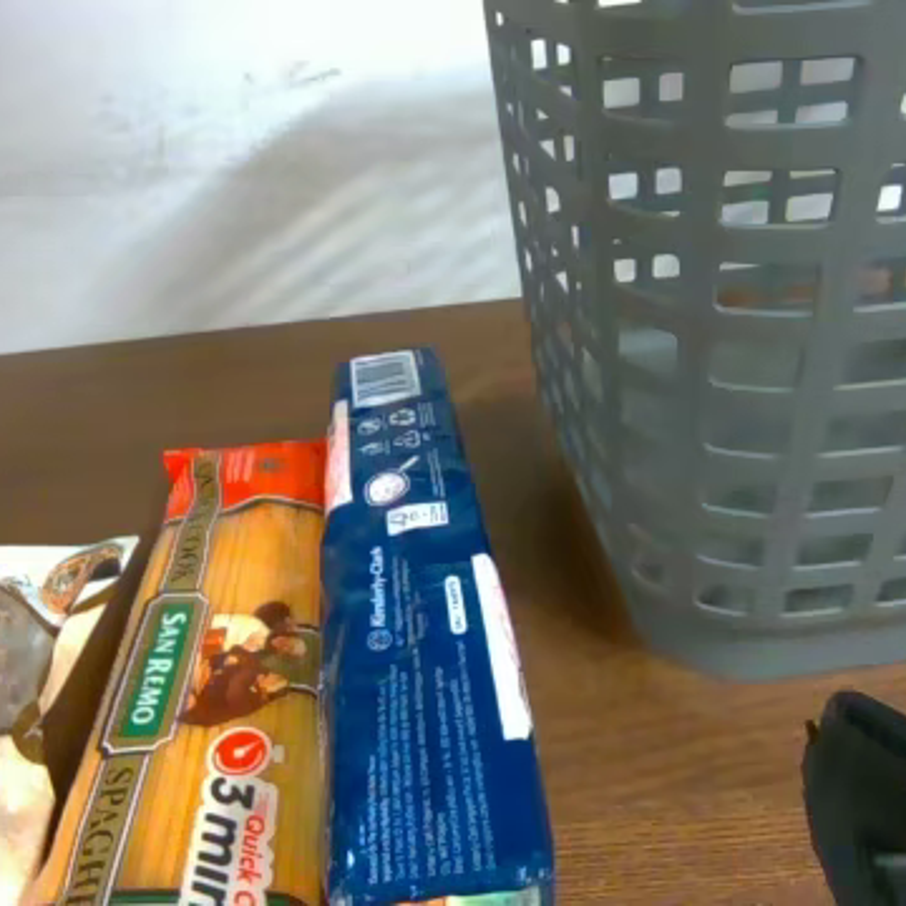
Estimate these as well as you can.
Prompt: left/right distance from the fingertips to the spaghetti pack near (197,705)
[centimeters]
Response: Left by 7.5 cm.

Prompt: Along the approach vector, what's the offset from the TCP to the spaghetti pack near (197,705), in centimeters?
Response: 14.5 cm.

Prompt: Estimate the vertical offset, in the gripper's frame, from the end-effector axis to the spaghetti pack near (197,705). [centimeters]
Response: Down by 13.1 cm.

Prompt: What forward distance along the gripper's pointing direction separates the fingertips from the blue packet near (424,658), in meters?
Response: 0.112 m.

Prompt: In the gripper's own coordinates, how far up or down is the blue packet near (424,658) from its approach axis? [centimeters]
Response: Down by 8.2 cm.

